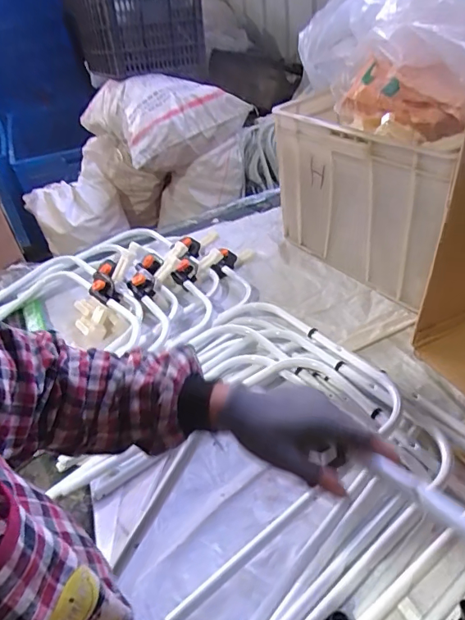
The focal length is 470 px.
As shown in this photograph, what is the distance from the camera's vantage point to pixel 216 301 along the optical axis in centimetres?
105.3

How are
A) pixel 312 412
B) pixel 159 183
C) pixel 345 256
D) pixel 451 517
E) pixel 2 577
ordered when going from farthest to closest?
pixel 159 183 > pixel 345 256 > pixel 312 412 > pixel 451 517 > pixel 2 577

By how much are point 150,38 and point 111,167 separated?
1.697 ft

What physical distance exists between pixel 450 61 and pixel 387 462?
0.668m

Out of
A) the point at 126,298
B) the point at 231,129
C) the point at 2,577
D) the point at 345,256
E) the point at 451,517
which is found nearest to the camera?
the point at 2,577

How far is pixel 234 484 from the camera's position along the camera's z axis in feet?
2.334

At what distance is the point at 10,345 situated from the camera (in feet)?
1.296

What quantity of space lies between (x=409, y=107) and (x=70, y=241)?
4.189 feet

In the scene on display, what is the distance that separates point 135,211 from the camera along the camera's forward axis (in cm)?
203.2

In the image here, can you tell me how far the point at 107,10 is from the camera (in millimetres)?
1715

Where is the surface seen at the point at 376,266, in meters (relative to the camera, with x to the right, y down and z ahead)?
(0.307, -0.092, 1.008)

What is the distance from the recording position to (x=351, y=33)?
98.3 centimetres

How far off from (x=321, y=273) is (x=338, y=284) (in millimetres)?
59

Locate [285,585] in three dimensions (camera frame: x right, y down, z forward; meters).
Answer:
(0.066, 0.340, 0.589)

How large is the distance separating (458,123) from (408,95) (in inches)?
3.90

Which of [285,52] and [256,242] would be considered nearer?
[256,242]

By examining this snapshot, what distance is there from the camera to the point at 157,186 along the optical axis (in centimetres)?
196.4

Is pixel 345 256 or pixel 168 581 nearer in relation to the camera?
pixel 168 581

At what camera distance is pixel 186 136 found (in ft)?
5.306

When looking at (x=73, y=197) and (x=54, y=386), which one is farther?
(x=73, y=197)

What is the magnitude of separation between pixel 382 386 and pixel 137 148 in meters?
1.222

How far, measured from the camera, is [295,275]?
1.126 metres

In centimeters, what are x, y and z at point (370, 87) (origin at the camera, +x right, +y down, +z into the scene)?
(25.9, -41.8, 88.4)
